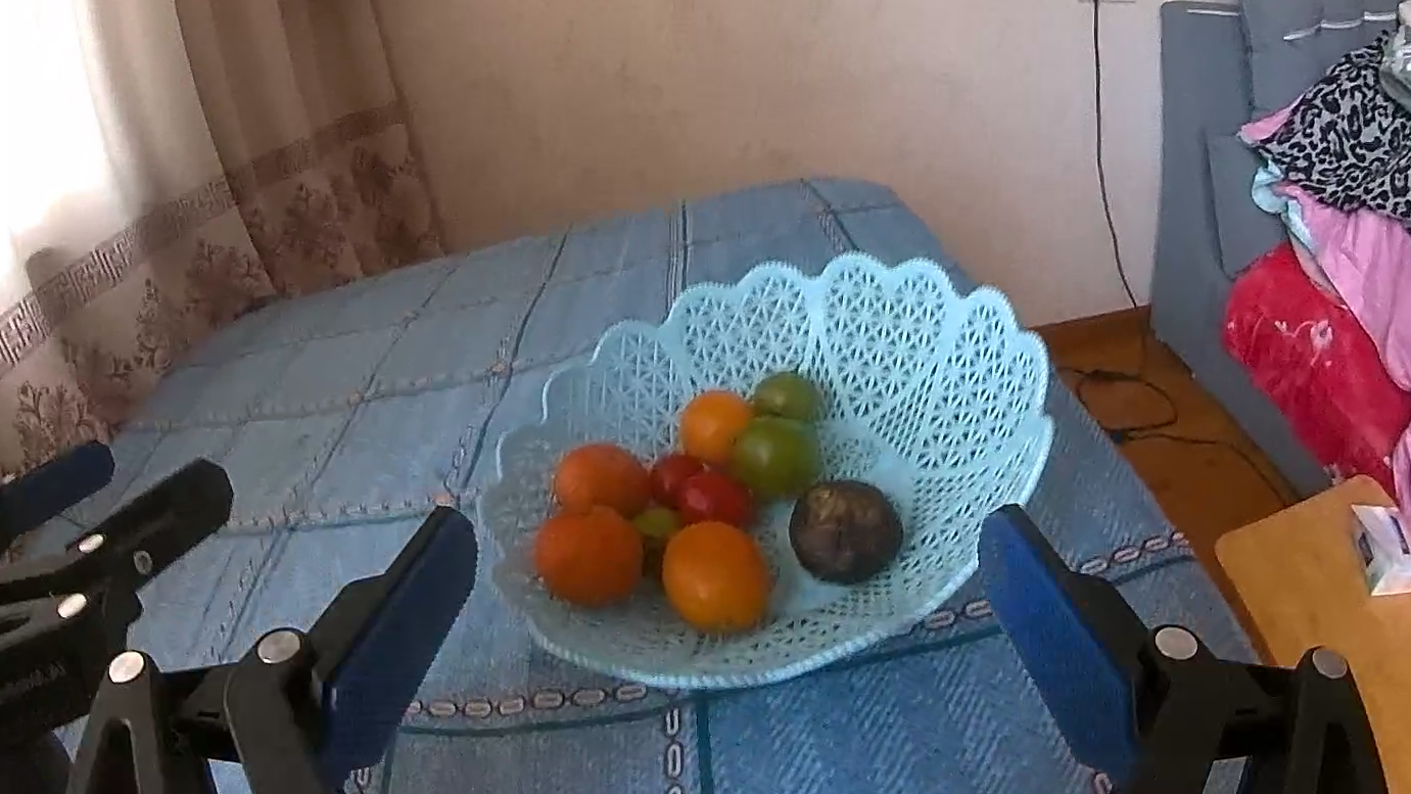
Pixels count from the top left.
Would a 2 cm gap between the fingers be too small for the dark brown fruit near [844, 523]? Yep
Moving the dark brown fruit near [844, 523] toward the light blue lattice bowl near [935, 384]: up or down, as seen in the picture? Up
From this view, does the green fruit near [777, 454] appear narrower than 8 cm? Yep
